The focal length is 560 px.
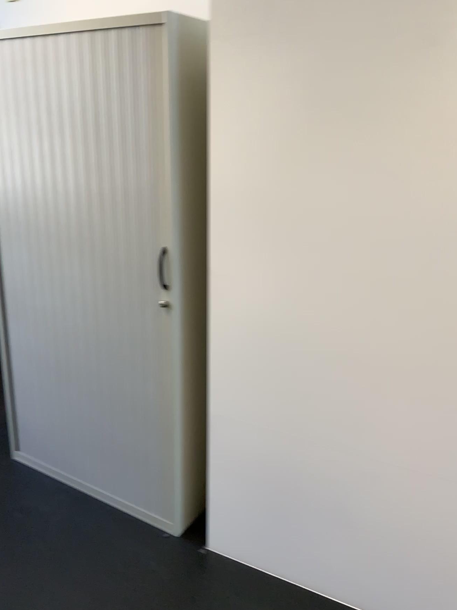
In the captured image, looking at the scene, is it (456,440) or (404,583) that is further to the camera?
(404,583)

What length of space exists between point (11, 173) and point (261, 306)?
1.22 meters

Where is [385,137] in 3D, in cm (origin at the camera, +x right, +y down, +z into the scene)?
(42, -45, 149)

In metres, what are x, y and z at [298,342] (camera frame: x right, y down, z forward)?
(0.22, 0.12, 1.78)

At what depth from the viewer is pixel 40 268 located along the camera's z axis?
7.62 ft

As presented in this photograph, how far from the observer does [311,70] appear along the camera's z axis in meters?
1.53

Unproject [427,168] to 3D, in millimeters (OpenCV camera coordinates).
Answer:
(521, -356, 1455)

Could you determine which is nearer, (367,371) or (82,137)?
(367,371)

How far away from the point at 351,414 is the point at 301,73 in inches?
40.3

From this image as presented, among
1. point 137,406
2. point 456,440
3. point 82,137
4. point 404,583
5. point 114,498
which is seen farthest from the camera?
point 114,498

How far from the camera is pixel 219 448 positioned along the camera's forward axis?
204cm

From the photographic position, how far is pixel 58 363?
2.42 meters

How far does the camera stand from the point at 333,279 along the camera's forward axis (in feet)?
5.49

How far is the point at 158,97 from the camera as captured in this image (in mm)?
1779

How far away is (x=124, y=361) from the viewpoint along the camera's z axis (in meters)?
2.19

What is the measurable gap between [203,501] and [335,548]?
63cm

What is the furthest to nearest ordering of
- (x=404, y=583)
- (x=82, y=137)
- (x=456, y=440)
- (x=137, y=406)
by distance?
1. (x=137, y=406)
2. (x=82, y=137)
3. (x=404, y=583)
4. (x=456, y=440)

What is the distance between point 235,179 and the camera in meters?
1.74

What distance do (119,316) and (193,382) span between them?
1.25ft

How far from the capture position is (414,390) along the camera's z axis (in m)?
1.64

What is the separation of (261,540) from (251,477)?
0.82ft

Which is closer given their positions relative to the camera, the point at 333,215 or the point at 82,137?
the point at 333,215

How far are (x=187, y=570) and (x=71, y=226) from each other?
1344 millimetres
